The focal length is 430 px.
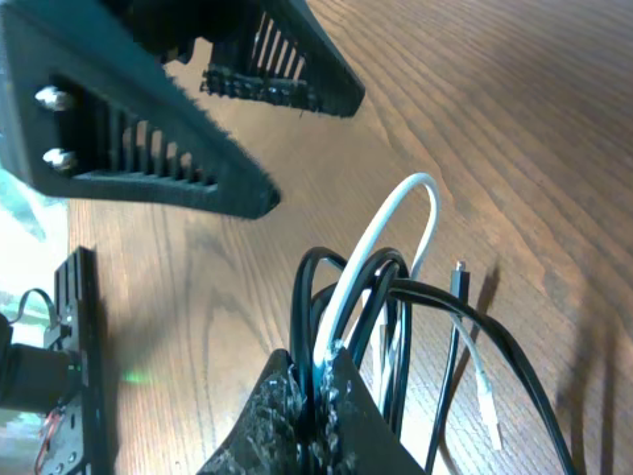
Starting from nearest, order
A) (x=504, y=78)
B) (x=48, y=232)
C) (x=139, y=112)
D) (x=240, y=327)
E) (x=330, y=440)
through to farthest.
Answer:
1. (x=330, y=440)
2. (x=139, y=112)
3. (x=504, y=78)
4. (x=240, y=327)
5. (x=48, y=232)

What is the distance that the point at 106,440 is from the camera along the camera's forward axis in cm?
41.1

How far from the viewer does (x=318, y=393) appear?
7.7 cm

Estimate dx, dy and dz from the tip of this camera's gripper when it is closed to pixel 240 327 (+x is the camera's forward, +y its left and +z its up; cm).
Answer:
(28.2, 6.3, -4.5)

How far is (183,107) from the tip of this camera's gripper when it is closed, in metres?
0.075

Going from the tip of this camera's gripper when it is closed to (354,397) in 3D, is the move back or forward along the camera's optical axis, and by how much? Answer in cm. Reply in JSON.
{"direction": "back", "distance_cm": 2.5}

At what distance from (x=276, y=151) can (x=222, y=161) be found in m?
0.347

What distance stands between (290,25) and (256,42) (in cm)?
2.1

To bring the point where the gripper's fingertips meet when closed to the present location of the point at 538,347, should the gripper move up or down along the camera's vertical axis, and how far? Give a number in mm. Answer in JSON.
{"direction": "down", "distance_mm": 27}

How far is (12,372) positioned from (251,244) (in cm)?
25.6

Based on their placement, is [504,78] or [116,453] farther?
[116,453]

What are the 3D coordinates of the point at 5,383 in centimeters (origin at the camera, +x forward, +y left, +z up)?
(38.3, 28.9, -13.6)

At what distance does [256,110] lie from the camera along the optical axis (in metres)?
0.507

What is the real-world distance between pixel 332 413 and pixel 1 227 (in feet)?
3.618

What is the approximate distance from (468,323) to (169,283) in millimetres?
321

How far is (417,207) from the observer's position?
1.068 ft

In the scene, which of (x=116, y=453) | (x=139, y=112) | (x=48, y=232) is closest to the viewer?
(x=139, y=112)

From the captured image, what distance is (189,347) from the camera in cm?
40.4

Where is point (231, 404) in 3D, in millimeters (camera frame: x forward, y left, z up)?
(347, 70, -136)

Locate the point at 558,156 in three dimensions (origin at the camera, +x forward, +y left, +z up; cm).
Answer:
(28.2, -15.6, 5.3)

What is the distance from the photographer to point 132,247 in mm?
542

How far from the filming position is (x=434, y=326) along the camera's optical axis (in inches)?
11.04

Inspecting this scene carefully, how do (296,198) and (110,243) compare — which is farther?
(110,243)

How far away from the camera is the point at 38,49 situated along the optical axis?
0.098 meters

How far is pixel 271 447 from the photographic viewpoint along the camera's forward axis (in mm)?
61

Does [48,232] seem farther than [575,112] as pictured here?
Yes

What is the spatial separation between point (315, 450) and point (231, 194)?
0.249 feet
